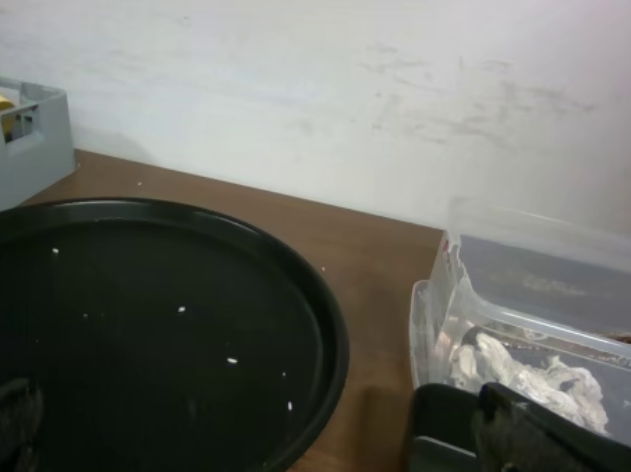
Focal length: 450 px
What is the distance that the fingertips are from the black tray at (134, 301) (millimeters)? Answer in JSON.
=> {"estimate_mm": 307}
